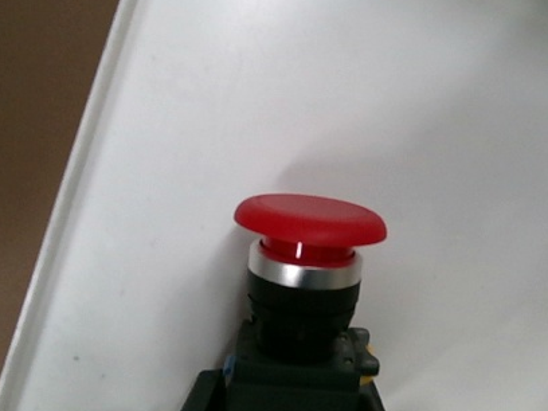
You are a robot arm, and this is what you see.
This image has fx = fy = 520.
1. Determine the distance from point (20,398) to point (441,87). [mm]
Around 158 mm
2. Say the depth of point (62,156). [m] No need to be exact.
Around 0.30 m
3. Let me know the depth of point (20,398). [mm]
Around 162 mm
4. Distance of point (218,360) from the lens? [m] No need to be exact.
Around 0.16 m
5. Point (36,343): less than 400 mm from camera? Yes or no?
Yes
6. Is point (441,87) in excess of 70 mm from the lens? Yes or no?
Yes
